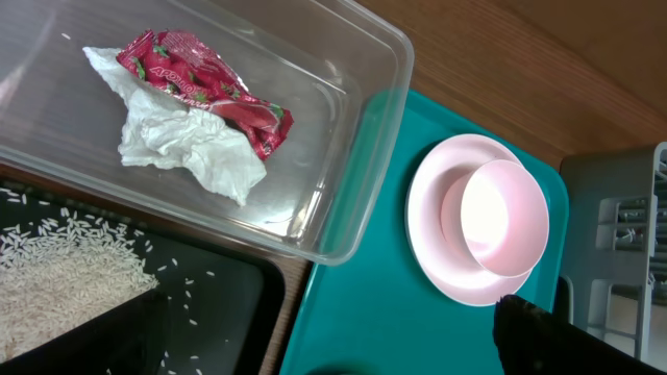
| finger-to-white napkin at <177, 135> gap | 21.2 centimetres |
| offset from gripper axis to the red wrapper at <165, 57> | 12.5 centimetres left, 5.0 centimetres up |
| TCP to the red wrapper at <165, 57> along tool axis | 19.5 centimetres |
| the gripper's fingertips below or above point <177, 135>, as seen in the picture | below |
